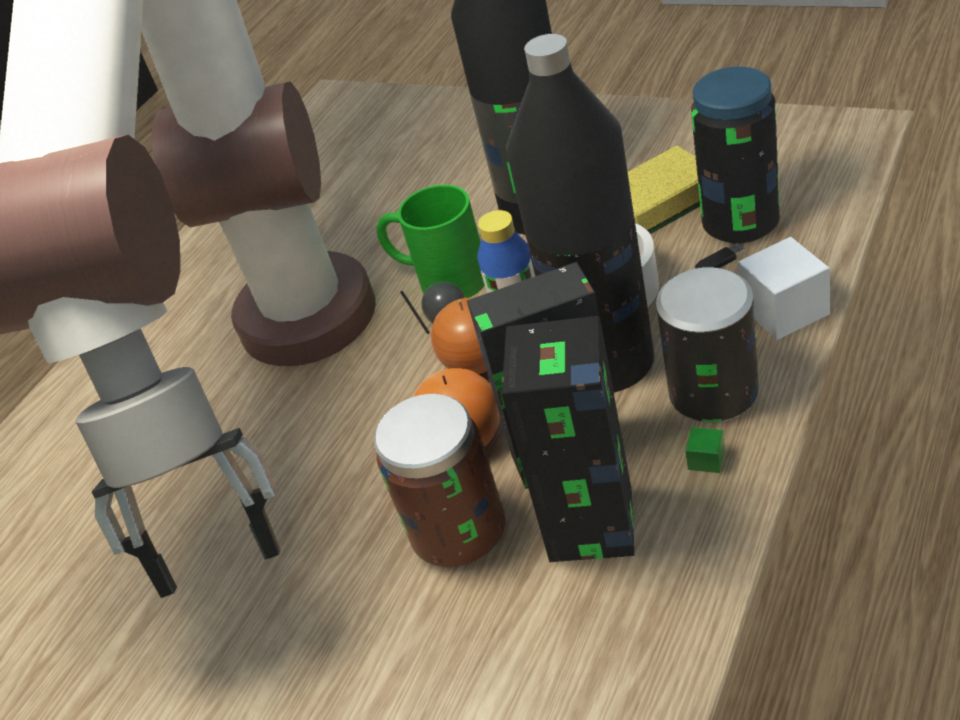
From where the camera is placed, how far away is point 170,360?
3.722 feet

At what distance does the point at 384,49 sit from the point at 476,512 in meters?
2.260

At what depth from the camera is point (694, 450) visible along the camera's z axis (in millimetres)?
875

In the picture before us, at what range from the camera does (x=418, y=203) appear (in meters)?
1.098

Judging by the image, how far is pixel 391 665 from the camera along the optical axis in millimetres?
822

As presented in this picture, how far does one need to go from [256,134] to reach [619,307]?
1.101ft

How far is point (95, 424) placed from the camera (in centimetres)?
71.3

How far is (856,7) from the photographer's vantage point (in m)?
2.552

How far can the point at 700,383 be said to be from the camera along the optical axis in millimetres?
891

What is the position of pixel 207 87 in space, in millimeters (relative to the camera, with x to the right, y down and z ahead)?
(-223, -223, 925)

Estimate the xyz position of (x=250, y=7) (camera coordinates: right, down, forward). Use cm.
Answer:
(-66.3, -101.8, 325.9)

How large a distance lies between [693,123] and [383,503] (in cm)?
43.7

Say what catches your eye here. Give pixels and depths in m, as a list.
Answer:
- block (787, 287): 0.942 m
- box (569, 437): 0.758 m

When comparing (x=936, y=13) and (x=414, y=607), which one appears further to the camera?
(x=936, y=13)

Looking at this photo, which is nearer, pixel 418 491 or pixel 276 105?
pixel 418 491

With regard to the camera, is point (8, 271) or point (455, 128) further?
point (455, 128)

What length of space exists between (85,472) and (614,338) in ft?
1.650

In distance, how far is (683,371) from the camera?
0.891 metres
